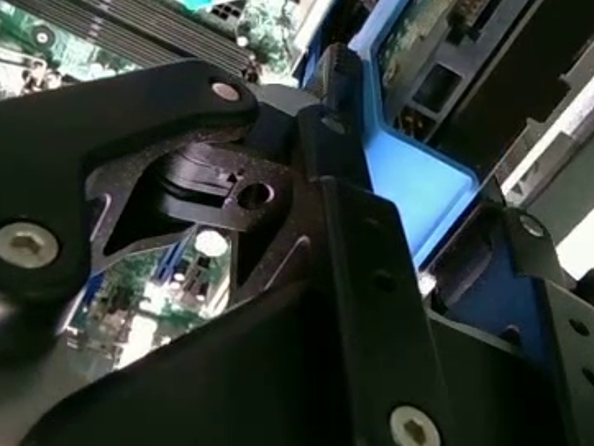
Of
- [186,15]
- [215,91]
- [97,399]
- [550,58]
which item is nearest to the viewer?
[97,399]

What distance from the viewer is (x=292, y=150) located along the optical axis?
0.11 m

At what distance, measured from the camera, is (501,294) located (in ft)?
0.36

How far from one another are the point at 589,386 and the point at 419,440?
1.20 inches

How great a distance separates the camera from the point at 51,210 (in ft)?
0.24

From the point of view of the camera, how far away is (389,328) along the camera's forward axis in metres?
0.08

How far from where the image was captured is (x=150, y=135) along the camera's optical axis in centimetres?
9.2

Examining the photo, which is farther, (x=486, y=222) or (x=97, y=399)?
(x=486, y=222)

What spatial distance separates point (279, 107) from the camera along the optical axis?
0.12 meters

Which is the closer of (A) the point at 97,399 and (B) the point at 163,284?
(A) the point at 97,399

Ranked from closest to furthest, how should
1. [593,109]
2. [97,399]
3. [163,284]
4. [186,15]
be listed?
[97,399] → [593,109] → [186,15] → [163,284]

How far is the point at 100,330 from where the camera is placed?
447 millimetres

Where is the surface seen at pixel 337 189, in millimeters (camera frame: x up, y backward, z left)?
(5, -95, -6)

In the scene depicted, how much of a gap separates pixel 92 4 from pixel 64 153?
0.27 metres

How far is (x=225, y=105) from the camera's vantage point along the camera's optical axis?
0.11 m

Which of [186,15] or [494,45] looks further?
[186,15]

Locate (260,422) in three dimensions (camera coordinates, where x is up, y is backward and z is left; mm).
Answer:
(-20, -68, 4)

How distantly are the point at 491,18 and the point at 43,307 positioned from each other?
0.11 m

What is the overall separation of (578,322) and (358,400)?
0.04 metres

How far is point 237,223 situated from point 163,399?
0.172 ft

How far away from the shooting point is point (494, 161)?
145 mm

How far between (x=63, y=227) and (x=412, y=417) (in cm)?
4.3

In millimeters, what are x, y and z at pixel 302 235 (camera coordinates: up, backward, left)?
(-2, -96, -1)
